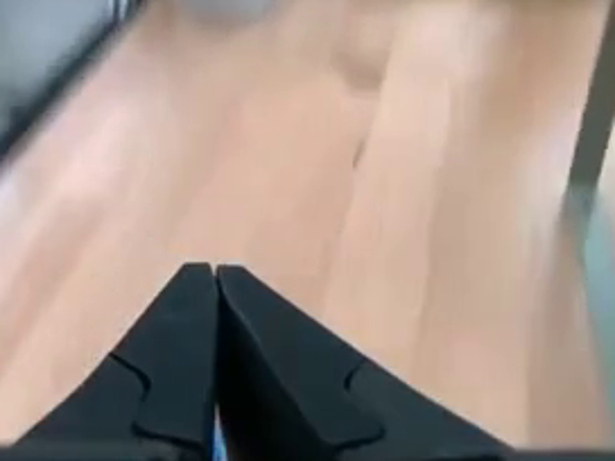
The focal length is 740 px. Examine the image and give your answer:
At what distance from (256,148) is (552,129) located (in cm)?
18.2

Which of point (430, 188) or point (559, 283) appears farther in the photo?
point (430, 188)

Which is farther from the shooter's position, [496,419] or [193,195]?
[193,195]

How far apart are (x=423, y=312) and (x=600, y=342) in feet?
0.247

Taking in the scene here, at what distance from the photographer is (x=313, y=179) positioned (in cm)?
45.9

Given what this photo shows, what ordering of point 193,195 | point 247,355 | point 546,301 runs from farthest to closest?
1. point 193,195
2. point 546,301
3. point 247,355

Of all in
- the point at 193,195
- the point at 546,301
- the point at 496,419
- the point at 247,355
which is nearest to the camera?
the point at 247,355

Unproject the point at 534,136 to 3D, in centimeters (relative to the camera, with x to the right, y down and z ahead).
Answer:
(13.6, -5.9, 48.7)

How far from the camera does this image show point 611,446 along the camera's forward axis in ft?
1.079

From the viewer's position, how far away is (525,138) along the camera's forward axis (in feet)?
1.591

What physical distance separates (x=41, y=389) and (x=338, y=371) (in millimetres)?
304

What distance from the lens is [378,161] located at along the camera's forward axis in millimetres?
471

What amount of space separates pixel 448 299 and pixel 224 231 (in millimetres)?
125

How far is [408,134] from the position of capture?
1.617ft

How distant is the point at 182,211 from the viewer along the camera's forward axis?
1.439 ft

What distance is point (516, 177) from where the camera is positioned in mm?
457

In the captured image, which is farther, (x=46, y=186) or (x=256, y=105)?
(x=256, y=105)

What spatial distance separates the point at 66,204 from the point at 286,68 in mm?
208

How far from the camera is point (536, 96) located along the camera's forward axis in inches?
20.45

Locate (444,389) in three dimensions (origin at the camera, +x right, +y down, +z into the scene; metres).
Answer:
(0.057, 0.069, 0.347)

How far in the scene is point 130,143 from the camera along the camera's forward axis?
49.4 cm

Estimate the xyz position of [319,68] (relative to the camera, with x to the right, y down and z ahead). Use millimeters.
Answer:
(8, -122, 560)

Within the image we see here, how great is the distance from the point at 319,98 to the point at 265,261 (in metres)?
0.166
